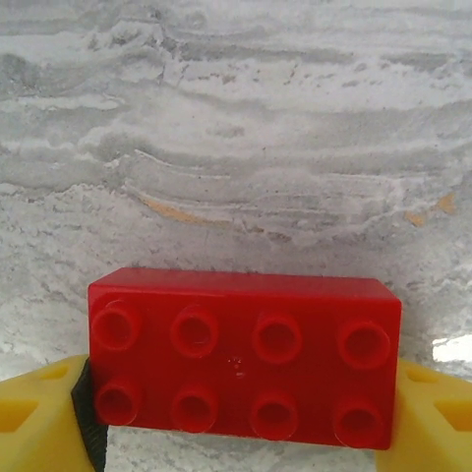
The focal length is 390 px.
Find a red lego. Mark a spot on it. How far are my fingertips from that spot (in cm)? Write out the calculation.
Where the fingertips would meet: pixel (236, 381), depth ~ 9.3 cm
Red lego: pixel (279, 358), depth ~ 7.2 cm
Forward = object depth - fingertip depth = 7.2 - 9.3 = -2.1 cm
Right of the fingertips ~ 0.8 cm
Down from the fingertips ~ -1.2 cm
Distance = sqrt(forward**2 + right**2 + down**2) = sqrt((-2.1)**2 + 0.8**2 + (-1.2)**2) = 2.5 cm
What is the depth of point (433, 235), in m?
0.089
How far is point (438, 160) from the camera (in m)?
0.087
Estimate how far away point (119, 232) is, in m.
0.098
